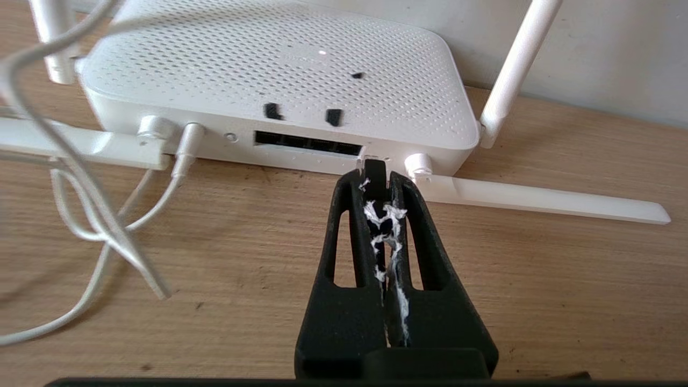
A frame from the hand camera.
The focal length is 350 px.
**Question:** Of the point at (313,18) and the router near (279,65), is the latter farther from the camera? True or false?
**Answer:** False

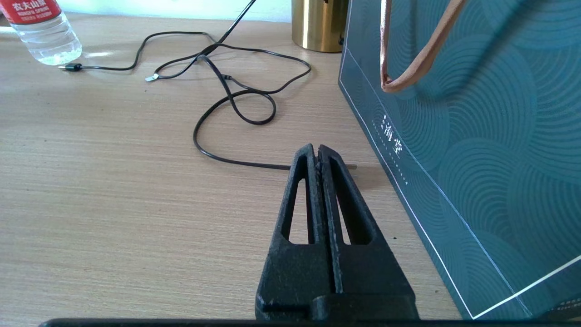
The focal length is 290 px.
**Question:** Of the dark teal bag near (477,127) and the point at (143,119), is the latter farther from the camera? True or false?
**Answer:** True

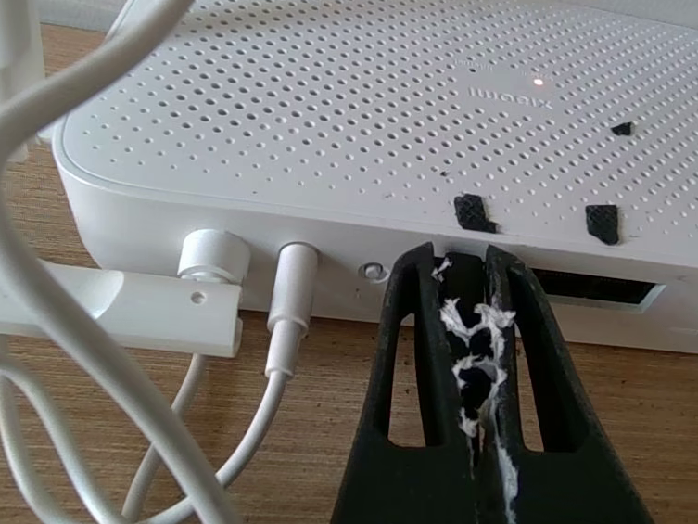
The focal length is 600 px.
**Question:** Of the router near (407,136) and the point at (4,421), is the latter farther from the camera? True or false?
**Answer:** False

